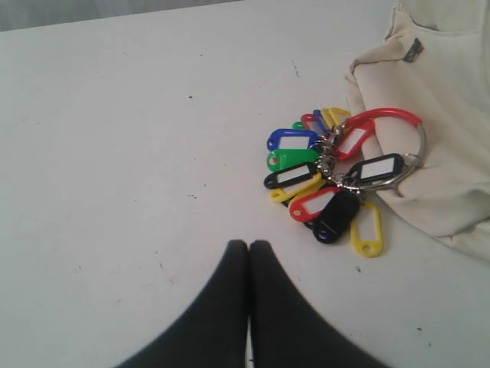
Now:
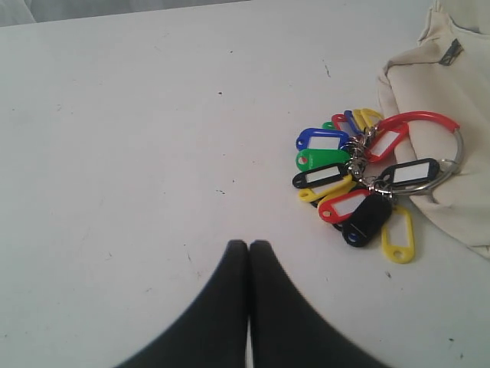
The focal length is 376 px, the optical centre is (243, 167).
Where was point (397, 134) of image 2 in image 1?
[364, 131]
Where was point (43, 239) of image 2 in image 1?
[10, 253]
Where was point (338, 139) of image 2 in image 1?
[307, 139]
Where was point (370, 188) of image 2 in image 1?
[339, 185]
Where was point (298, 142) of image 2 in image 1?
[269, 143]
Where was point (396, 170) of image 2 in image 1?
[364, 166]
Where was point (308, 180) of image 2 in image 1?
[279, 180]
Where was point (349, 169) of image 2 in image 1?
[318, 167]
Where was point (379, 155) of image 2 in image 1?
[347, 152]
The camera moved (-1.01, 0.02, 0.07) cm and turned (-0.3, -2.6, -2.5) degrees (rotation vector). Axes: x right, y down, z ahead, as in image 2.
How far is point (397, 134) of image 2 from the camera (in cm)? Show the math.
Match in image 1: (364, 131)
Lens distortion: small
Without the rotation = (364, 131) rotated by (0.3, 2.6, 2.5) degrees = (385, 134)
Disparity in x = 385 - 397 = -12 px
Pixels from centre = 385 - 243 = 142 px
Depth = (focal length × move right - pixels from centre × move ahead) / disparity = (376 × (-1.01) - 142 × 0.07) / (-12) = (-379.76 - 9.94) / (-12) = -389.7 / (-12) = 32.5 cm
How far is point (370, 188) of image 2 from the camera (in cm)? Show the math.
Match in image 1: (339, 185)
Lens distortion: small
Without the rotation = (339, 185) rotated by (0.3, 2.6, 2.5) degrees = (357, 188)
Disparity in x = 357 - 370 = -13 px
Pixels from centre = 357 - 243 = 114 px
Depth = (focal length × move right - pixels from centre × move ahead) / disparity = (376 × (-1.01) - 114 × 0.07) / (-13) = (-379.76 - 7.98) / (-13) = -387.74 / (-13) = 29.8 cm
